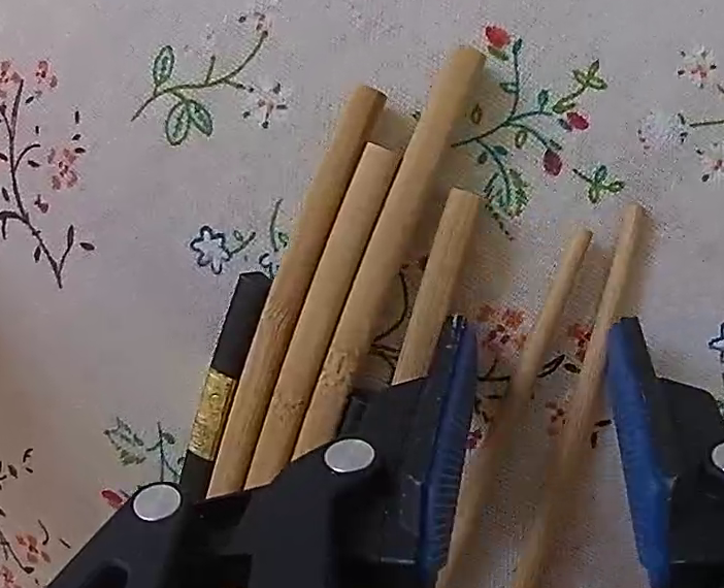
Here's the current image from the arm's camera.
How far away does pixel <667, 15> sit from the point where this was shot, in m? No need to be exact. Answer in a sentence. Answer: The estimated depth of pixel <667, 15> from the camera is 0.11 meters.
depth of pixel <391, 183>
Report lengths in m. No need to be exact. Answer in a sentence. Answer: The distance from the camera to pixel <391, 183> is 0.12 meters.
How far is pixel <298, 453> from me, looking through this camera, in m? No need to be exact. Answer in a sentence. Answer: Relative to the camera, pixel <298, 453> sits at a depth of 0.13 meters.
Let me check the distance from pixel <673, 220> to pixel <472, 284>. Report lengths in m. No need to be exact. Answer in a sentence. Answer: Pixel <673, 220> and pixel <472, 284> sit about 0.04 meters from each other.
